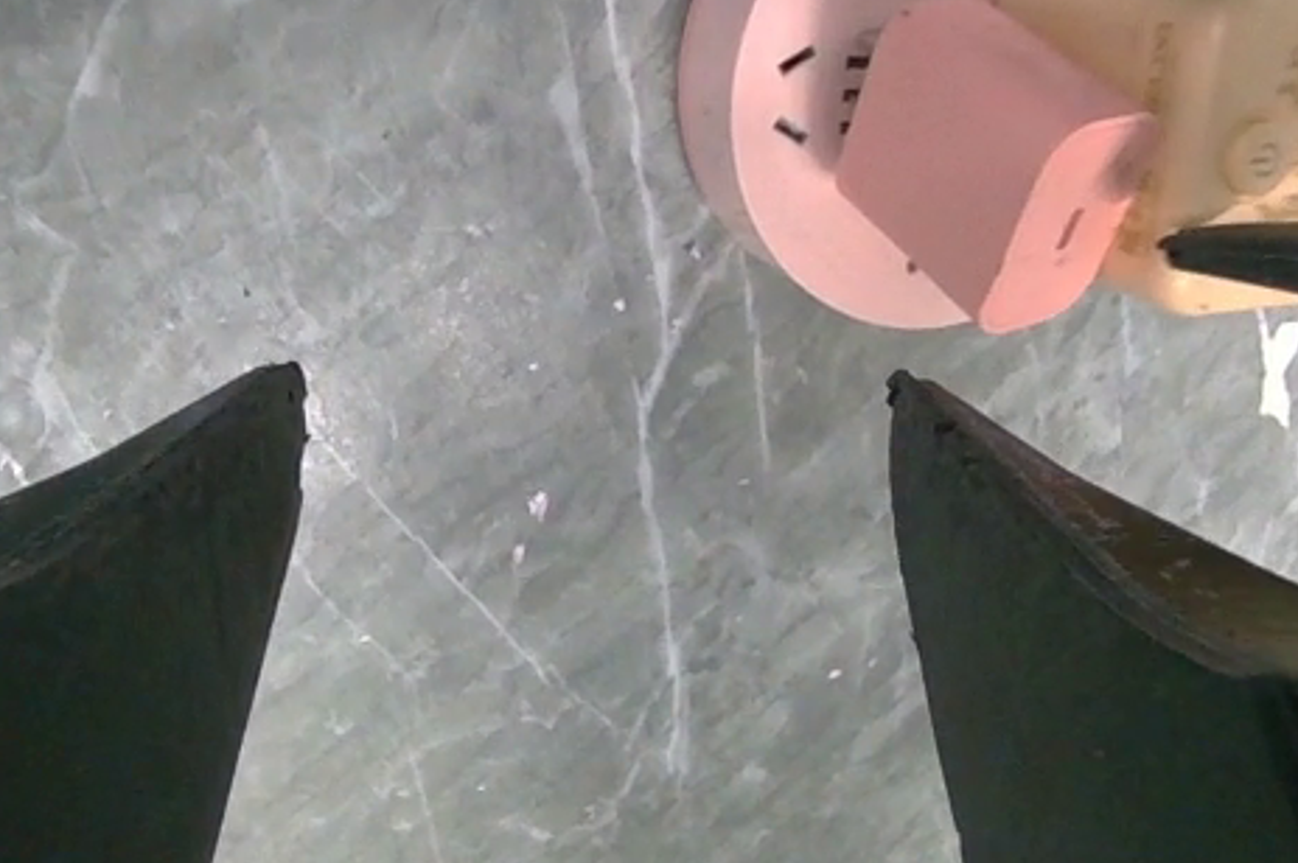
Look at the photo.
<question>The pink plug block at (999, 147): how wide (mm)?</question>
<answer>49 mm</answer>
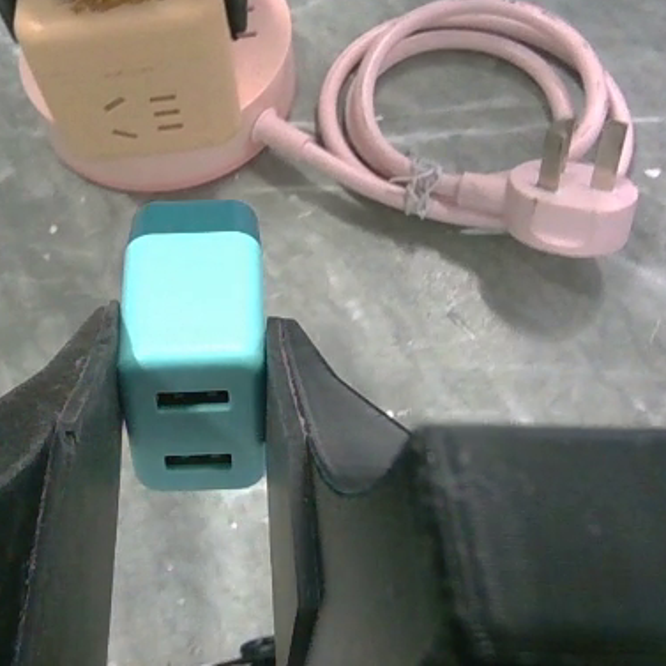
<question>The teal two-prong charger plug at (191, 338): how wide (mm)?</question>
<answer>24 mm</answer>
